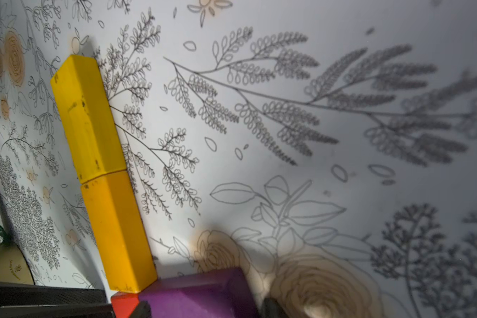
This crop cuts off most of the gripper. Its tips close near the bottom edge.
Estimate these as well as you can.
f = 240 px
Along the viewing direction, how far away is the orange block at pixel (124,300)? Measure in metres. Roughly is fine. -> 0.13 m
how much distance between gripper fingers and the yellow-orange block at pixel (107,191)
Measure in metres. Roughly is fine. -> 0.07 m
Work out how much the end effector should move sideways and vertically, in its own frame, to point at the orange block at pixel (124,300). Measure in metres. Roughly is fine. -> 0.04 m to the left, then 0.03 m down
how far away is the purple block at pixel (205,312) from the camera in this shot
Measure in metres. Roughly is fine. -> 0.10 m
